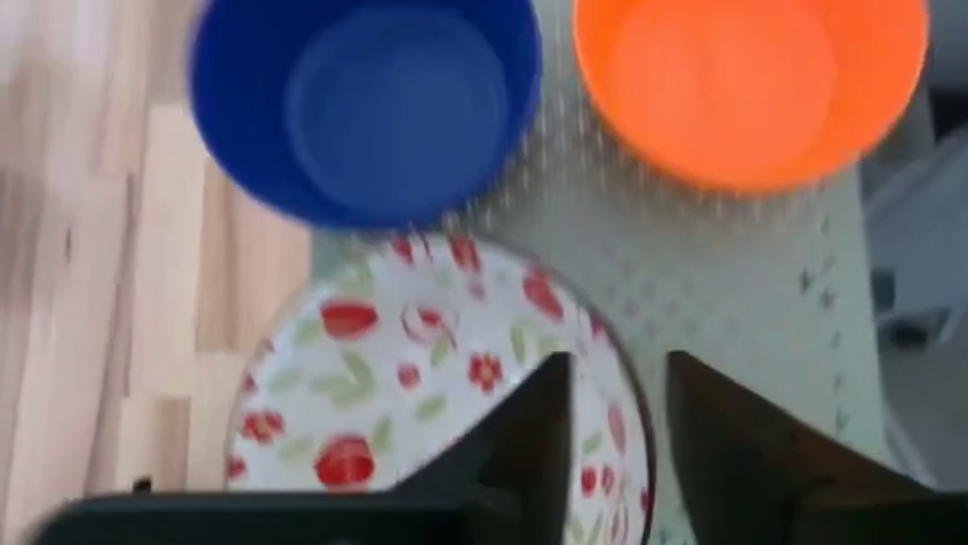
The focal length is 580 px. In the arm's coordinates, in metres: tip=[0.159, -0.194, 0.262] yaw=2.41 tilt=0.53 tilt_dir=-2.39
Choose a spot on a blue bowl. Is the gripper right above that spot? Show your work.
Blue bowl: pixel (366, 55)
Going straight down, the gripper lands at: (566, 386)
Error right in the picture: about -0.090 m
Error up in the picture: about 0.135 m
Picture right, in the arm's axes = (cos(yaw), sin(yaw)) = (cos(2.41), sin(2.41)) = (-0.744, 0.668)
Picture up, in the arm's axes = (-sin(yaw), cos(yaw)) = (-0.668, -0.744)
Move = error right * picture right + error up * picture up = -0.090 * (-0.744, 0.668) + 0.135 * (-0.668, -0.744) = (-0.023, -0.161) m
Goal = tip + move = (0.159, -0.194) + (-0.023, -0.161) = (0.136, -0.355) m
Distance to move = sqrt((-0.023)^2 + (-0.161)^2) = 0.163 m
Lined up (within 0.02 m)? 0.163 >= 0.02, so no
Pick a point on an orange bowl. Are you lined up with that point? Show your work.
Orange bowl: pixel (752, 54)
Going straight down, the gripper lands at: (566, 386)
Error right in the picture: about 0.067 m
Error up in the picture: about 0.130 m
Picture right, in the arm's axes = (cos(yaw), sin(yaw)) = (cos(2.41), sin(2.41)) = (-0.744, 0.668)
Picture up, in the arm's axes = (-sin(yaw), cos(yaw)) = (-0.668, -0.744)
Move = error right * picture right + error up * picture up = 0.067 * (-0.744, 0.668) + 0.130 * (-0.668, -0.744) = (-0.137, -0.052) m
Goal = tip + move = (0.159, -0.194) + (-0.137, -0.052) = (0.022, -0.246) m
Distance to move = sqrt((-0.137)^2 + (-0.052)^2) = 0.147 m
Lined up (within 0.02 m)? 0.147 >= 0.02, so no
